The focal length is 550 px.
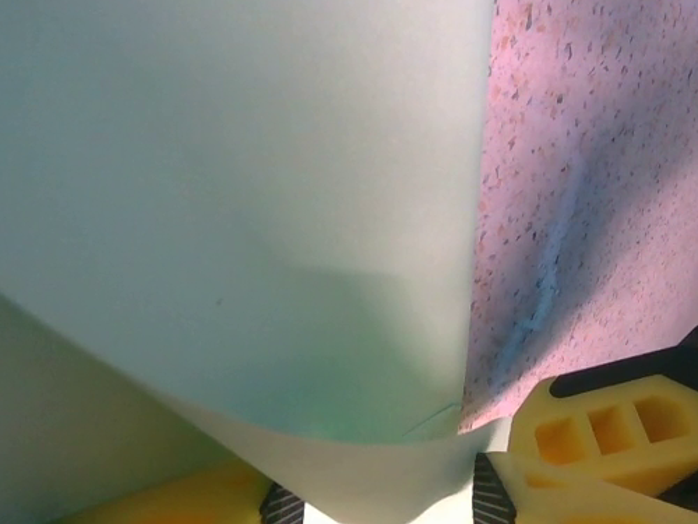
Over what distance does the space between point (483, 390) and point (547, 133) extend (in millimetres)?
74

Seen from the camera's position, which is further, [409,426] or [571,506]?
[409,426]

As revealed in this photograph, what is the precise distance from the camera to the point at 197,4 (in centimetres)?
5.8

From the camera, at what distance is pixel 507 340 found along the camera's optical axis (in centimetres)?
15.5

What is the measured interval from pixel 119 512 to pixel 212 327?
25 millimetres

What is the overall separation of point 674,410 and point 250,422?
0.097m

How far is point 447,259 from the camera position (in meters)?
0.112

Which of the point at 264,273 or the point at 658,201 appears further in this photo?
the point at 658,201

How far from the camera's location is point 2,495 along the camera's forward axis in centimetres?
6.1

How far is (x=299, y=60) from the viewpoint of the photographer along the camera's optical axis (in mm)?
70

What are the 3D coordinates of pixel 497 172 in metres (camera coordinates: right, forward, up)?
(0.032, 0.117, 0.019)

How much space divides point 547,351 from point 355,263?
122 mm

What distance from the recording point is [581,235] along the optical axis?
0.559 ft

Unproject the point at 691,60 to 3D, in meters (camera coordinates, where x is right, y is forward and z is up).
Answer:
(0.125, 0.192, 0.074)

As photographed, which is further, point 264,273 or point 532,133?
point 532,133

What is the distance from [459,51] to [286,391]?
6.4cm

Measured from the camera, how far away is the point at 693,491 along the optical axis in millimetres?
127

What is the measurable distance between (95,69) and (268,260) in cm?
3.2

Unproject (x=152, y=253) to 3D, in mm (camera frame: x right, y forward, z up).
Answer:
(-22, 64, 1)

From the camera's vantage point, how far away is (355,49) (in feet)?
0.249

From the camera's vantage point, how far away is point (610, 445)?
0.120 metres

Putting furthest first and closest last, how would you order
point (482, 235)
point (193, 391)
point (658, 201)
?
1. point (658, 201)
2. point (482, 235)
3. point (193, 391)

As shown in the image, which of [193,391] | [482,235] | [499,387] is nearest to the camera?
[193,391]
